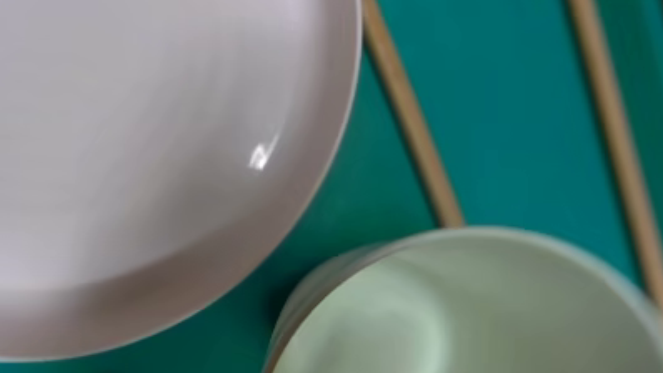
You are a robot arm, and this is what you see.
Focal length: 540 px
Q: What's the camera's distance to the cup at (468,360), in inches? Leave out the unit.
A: 6.3
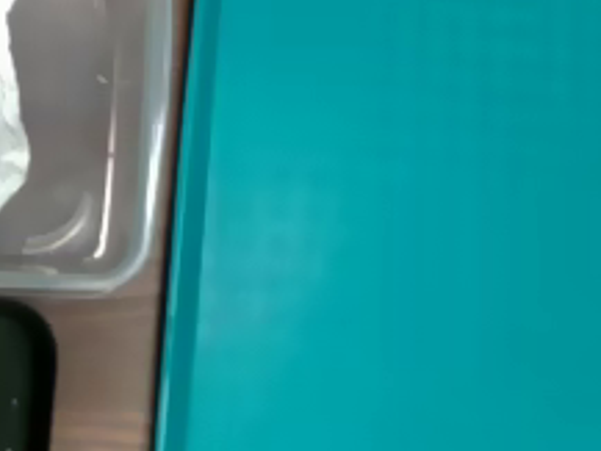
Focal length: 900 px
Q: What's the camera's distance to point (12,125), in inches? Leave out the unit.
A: 16.0
